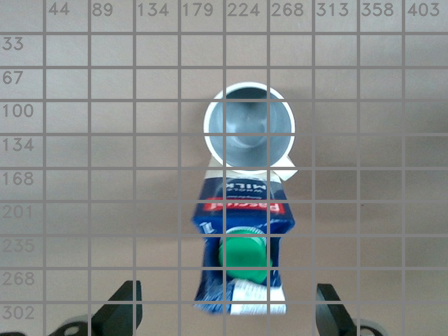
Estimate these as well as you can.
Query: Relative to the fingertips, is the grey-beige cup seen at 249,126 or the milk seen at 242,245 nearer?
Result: the milk
